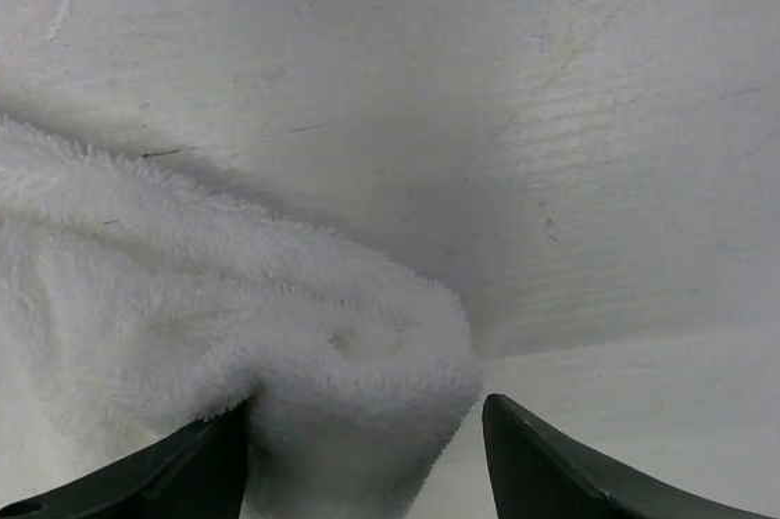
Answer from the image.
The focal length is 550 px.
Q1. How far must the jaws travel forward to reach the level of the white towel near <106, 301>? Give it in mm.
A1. It's 13 mm.

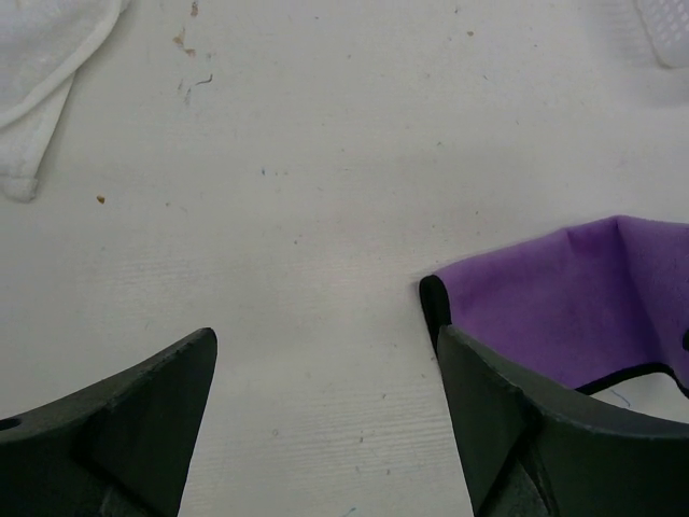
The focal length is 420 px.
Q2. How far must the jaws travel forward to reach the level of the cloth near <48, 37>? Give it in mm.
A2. It's 250 mm.

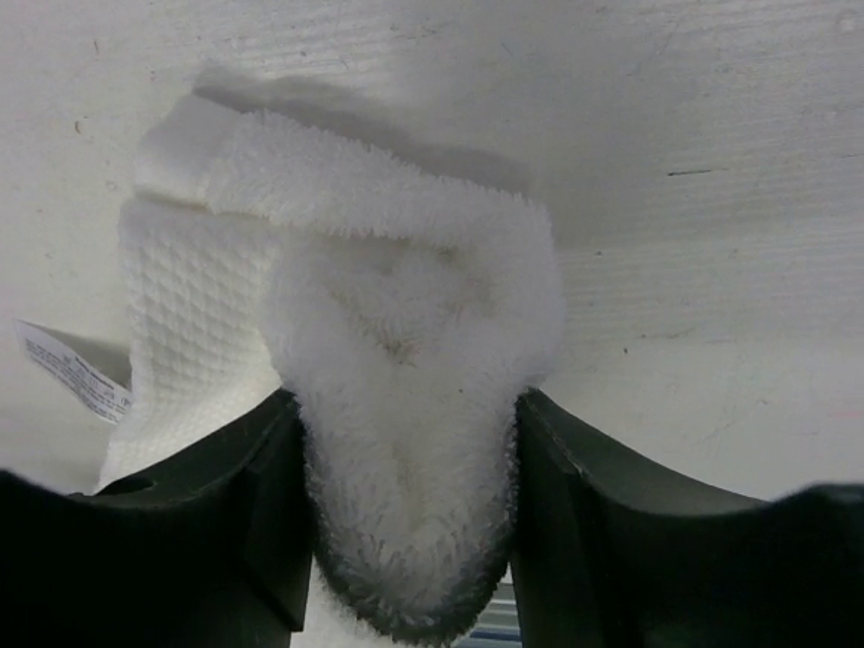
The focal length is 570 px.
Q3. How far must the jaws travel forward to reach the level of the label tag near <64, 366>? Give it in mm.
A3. It's 55 mm.

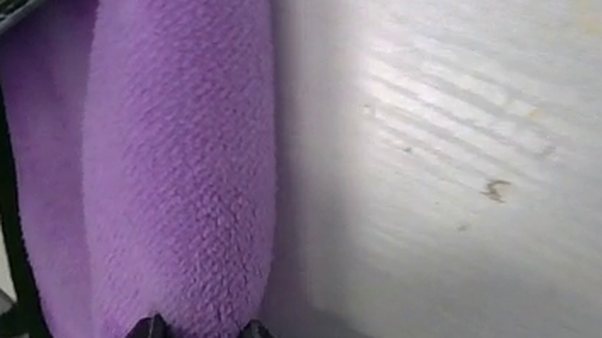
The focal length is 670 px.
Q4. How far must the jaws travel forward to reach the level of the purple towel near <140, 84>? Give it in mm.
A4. It's 28 mm.

